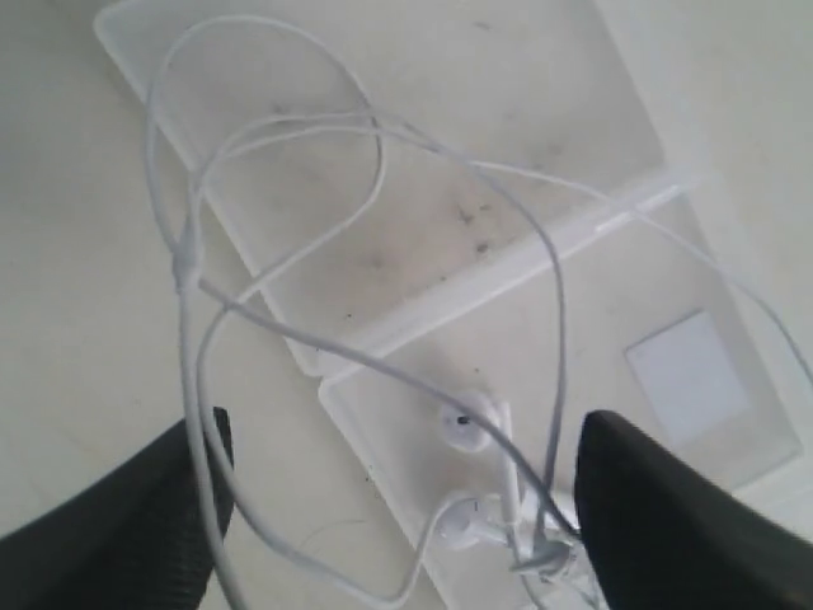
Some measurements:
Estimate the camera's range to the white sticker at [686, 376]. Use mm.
175
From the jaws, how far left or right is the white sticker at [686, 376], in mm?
79 to the right
